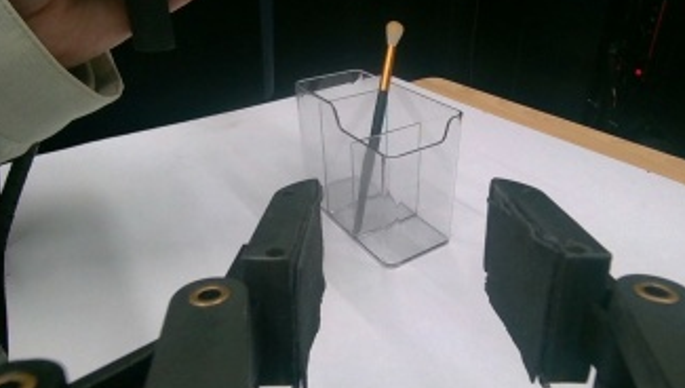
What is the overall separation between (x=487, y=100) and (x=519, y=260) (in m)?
0.605

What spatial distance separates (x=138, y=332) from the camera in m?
0.280

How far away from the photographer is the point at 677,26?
5.395ft

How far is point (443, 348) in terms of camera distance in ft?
0.841

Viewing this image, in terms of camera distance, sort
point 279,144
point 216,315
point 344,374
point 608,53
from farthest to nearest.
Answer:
point 608,53, point 279,144, point 344,374, point 216,315

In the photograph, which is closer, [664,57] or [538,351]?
[538,351]

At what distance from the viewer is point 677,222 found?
1.132ft

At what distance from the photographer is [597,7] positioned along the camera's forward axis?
1.396 meters

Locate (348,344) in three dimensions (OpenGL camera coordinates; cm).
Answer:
(0.4, -8.6, -26.2)

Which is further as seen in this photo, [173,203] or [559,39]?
[559,39]

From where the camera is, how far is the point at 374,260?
0.326 m

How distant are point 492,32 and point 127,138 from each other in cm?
131.8

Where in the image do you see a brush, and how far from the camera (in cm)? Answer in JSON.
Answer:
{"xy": [378, 125], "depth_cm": 34.7}

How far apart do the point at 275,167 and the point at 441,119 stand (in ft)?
0.663

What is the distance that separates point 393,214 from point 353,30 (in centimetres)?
116.7

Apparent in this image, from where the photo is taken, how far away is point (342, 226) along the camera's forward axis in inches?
14.05

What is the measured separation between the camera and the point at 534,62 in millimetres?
1513

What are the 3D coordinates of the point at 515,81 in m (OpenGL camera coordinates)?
(0.603, 0.392, -1.557)

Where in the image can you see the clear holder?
(405, 176)
